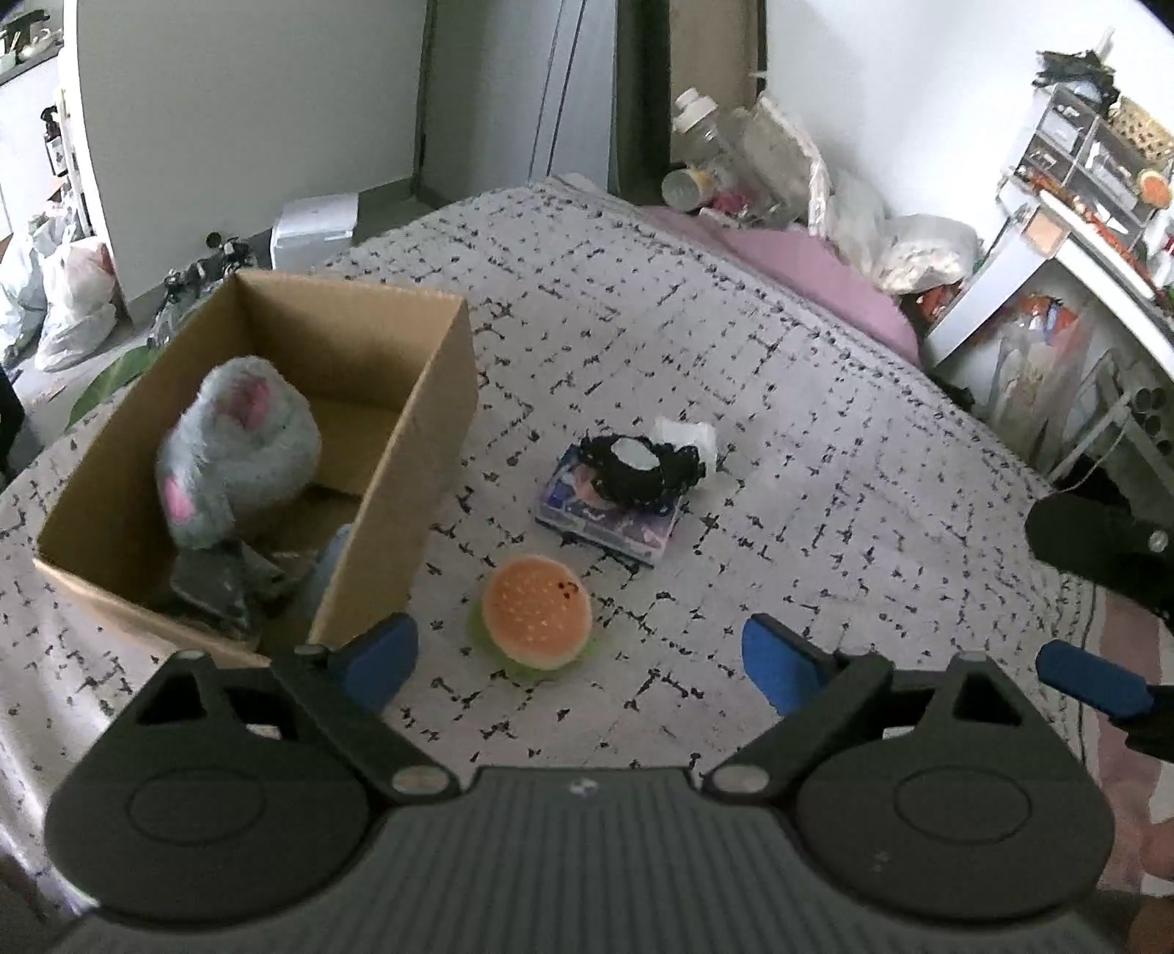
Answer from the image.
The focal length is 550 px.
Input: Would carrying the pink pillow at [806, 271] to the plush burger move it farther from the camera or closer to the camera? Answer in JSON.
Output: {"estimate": "closer"}
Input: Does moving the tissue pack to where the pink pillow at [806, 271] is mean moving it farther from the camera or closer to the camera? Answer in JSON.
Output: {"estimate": "farther"}
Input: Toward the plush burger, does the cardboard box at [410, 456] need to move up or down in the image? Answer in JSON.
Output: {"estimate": "down"}
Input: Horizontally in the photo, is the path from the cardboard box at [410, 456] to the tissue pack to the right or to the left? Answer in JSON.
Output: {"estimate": "right"}
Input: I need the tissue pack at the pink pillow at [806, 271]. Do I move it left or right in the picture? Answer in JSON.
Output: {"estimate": "right"}
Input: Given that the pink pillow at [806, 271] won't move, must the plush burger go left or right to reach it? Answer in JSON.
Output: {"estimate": "right"}
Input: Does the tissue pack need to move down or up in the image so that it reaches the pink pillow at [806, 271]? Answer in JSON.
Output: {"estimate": "up"}
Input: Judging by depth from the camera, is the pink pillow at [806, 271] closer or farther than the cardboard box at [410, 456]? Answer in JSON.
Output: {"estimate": "farther"}
